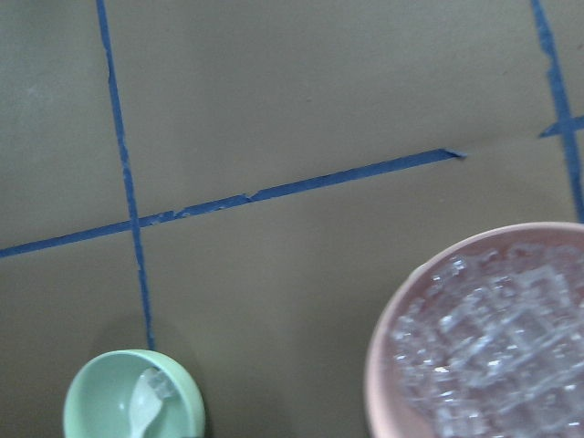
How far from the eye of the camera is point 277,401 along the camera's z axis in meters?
0.389

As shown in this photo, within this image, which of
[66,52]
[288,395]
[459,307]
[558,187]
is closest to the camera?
[459,307]

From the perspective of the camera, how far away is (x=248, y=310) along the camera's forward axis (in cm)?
40.0

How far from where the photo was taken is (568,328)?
26.6 cm

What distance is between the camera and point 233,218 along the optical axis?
406mm

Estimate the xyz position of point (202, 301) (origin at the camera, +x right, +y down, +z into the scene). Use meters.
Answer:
(-0.089, 0.082, 0.413)

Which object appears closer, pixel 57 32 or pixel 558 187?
pixel 558 187

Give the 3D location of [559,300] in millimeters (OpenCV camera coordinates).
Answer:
(172, 54, 271)

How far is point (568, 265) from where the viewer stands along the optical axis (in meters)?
0.274

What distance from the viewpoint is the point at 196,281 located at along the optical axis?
1.364 feet

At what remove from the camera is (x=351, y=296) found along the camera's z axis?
14.70 inches

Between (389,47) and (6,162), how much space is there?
442 mm

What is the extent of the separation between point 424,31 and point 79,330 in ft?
1.486

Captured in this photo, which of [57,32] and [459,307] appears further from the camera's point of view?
[57,32]

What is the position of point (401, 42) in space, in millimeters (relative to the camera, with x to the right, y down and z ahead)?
(94, -152, 365)

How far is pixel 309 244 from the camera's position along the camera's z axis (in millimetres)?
385

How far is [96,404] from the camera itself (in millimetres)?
409

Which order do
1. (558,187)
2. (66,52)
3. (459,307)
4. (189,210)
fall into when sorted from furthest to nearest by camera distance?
(66,52), (189,210), (558,187), (459,307)

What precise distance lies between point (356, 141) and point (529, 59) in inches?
5.92

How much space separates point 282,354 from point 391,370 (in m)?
0.118

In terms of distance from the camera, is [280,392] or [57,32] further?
[57,32]

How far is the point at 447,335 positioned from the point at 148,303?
0.951 ft

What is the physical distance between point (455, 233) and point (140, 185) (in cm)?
30.9
